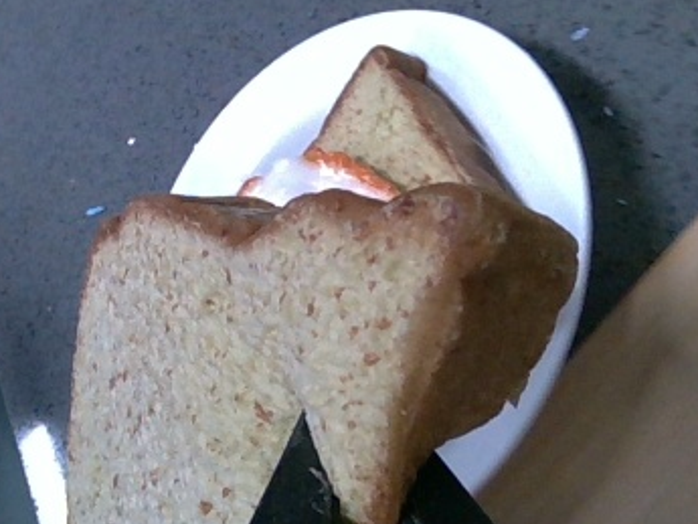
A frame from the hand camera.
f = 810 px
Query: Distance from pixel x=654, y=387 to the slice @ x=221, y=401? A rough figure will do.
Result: 13 cm
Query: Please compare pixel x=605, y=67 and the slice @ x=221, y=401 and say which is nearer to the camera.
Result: the slice @ x=221, y=401
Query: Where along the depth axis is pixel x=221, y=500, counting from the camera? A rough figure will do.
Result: 12 cm
